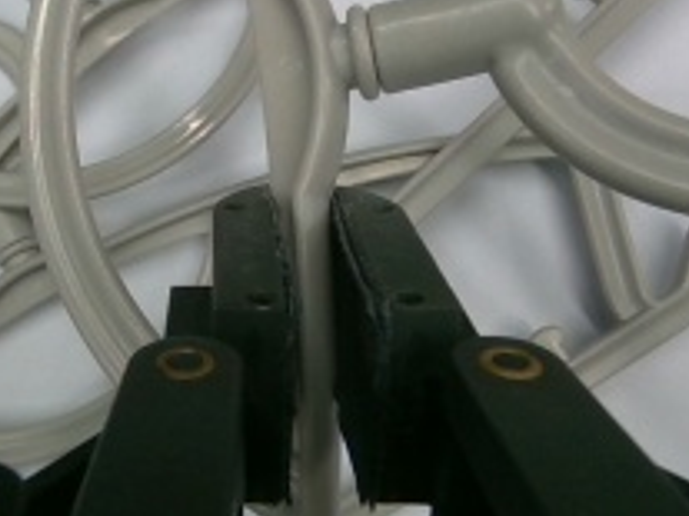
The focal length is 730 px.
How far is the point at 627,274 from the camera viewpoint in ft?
0.694

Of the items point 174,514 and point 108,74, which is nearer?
point 174,514

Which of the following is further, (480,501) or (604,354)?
(604,354)

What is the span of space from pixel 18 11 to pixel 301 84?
0.529 ft

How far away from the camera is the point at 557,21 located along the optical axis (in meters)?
0.079

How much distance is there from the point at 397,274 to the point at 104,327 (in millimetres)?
37

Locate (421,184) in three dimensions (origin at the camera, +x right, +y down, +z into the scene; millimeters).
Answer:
(19, -20, 195)

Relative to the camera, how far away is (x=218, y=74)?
21.1 cm

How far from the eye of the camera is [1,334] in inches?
7.60

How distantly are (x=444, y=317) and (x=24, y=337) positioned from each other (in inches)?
6.12

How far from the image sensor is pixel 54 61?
0.294ft

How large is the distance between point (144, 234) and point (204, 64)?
0.055m

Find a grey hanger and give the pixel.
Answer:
[284,104]

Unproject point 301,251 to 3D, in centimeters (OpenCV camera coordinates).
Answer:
(-0.6, -0.1, 8.9)

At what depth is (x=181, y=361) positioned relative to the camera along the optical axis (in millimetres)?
68

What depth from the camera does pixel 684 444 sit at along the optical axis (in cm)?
21.9

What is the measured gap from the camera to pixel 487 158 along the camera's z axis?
200mm

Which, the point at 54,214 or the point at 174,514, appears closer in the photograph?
the point at 174,514
